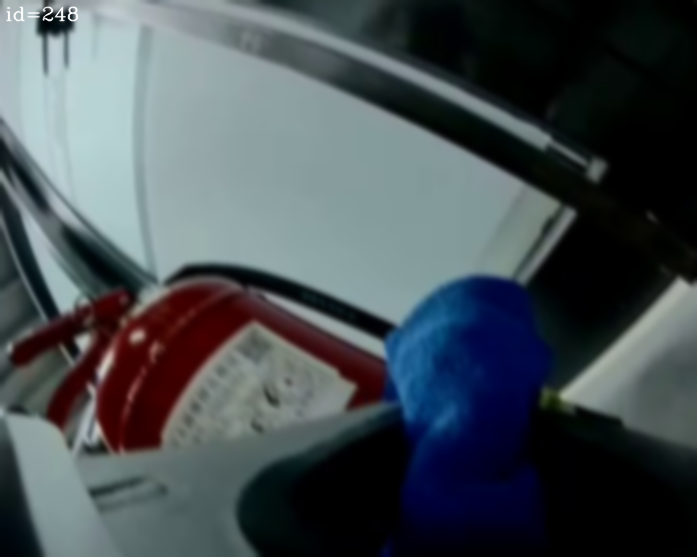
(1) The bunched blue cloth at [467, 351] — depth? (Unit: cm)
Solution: 8.6
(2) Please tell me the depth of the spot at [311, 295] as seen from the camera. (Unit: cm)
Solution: 21.1
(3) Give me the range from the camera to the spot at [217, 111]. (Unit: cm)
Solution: 40.2
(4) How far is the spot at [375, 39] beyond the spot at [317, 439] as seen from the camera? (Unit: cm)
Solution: 18.1
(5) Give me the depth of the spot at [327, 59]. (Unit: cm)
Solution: 21.1
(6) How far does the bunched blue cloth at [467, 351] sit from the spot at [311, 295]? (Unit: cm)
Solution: 13.9
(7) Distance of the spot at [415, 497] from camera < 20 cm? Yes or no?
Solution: Yes
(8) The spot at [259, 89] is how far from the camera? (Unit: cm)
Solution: 35.3
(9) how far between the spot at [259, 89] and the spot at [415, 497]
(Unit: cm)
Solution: 42.2
